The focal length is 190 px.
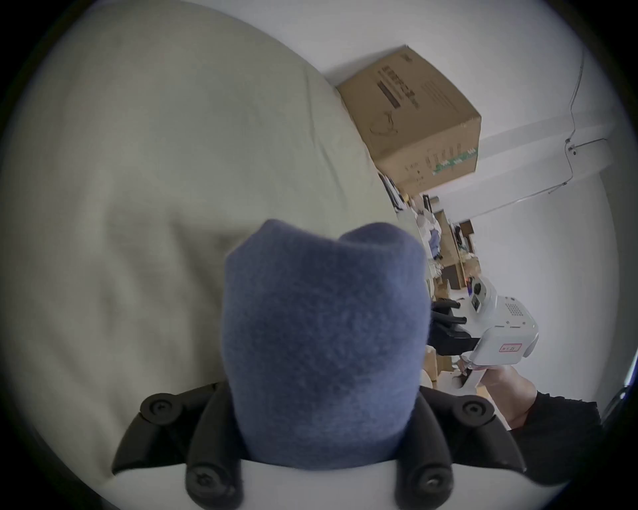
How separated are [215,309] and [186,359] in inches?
1.71

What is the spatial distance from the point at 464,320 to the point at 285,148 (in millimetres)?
338

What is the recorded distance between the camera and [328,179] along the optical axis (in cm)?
31.5

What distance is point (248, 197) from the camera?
0.175 metres

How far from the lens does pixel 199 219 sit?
13.1 centimetres

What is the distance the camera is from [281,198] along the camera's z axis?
21.3cm

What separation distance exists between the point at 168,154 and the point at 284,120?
0.718 feet

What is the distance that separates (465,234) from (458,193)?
65.4 cm

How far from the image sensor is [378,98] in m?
0.637

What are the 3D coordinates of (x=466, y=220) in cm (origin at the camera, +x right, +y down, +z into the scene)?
(229.6, -54.6, 234.6)

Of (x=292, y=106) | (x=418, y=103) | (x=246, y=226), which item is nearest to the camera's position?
(x=246, y=226)

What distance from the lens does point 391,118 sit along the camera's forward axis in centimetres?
61.4

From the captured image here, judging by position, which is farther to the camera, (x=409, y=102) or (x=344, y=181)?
(x=409, y=102)

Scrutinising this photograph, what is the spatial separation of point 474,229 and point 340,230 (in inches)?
124.95

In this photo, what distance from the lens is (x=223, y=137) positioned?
163 millimetres

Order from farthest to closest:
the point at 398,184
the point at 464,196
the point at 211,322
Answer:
1. the point at 464,196
2. the point at 398,184
3. the point at 211,322

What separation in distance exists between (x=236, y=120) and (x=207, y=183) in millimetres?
113

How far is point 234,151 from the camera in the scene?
0.564ft

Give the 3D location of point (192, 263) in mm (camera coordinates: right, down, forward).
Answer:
(-94, 6, 119)

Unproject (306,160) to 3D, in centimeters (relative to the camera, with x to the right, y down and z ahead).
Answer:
(-2.1, -15.3, 27.8)

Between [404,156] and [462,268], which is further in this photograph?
[462,268]

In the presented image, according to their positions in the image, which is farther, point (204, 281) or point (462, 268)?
point (462, 268)

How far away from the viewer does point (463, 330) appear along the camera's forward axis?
0.179 metres
